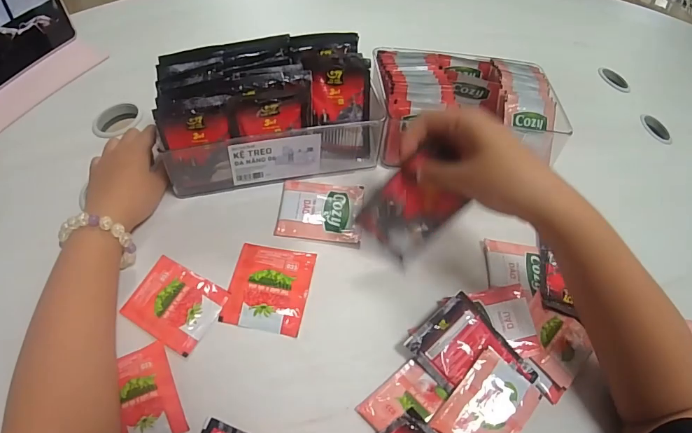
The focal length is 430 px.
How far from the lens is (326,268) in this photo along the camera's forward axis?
36.1cm

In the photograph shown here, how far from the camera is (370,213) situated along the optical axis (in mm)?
347

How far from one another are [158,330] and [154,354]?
0.075ft

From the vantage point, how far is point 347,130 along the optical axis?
421mm

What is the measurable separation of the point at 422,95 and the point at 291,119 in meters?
0.130

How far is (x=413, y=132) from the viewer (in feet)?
1.061

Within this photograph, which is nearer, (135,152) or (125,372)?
(125,372)

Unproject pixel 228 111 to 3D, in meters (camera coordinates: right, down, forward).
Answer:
(-0.096, -0.090, 0.343)

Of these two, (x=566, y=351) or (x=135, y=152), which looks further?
(x=135, y=152)

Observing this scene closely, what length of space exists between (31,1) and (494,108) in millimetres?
704

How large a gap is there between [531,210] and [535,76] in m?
0.250

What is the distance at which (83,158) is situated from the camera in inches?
17.50

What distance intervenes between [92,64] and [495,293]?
61.8 centimetres

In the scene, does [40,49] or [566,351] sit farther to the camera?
[40,49]

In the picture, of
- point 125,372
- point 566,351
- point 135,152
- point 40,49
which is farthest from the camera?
point 40,49

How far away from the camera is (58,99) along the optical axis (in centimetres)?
49.2

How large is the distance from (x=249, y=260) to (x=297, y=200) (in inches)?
3.00

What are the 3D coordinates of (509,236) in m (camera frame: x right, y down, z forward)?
(0.161, 0.016, 0.400)

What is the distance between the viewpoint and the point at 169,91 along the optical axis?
0.366 metres

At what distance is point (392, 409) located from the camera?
0.943 ft

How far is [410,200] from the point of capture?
1.122 ft

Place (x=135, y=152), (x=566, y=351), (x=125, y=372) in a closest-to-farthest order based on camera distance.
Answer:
(x=125, y=372)
(x=566, y=351)
(x=135, y=152)

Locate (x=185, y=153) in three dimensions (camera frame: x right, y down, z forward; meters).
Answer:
(-0.141, -0.058, 0.362)
